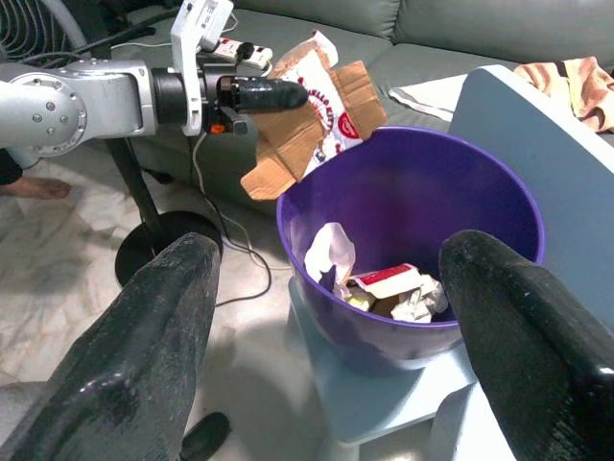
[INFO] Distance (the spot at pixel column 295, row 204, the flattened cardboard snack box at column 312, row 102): 5in.
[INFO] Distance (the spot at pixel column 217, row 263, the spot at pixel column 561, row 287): 3in.
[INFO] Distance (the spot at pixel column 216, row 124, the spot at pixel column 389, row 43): 33in.
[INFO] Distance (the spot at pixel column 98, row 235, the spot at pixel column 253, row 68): 27in.
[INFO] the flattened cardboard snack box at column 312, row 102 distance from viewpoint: 16in.
